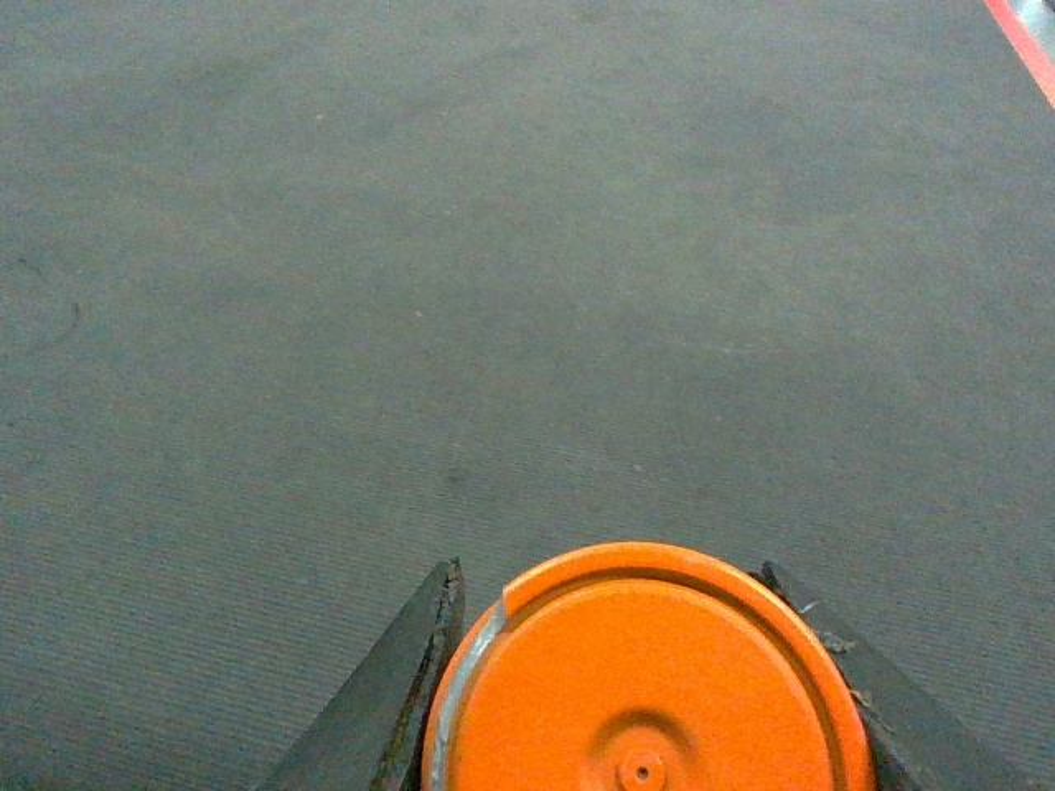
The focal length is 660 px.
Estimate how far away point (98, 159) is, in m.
0.49
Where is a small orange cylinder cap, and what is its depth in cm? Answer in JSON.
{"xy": [635, 666], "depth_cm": 6.8}
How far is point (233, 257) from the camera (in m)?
0.41
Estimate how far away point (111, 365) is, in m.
0.35
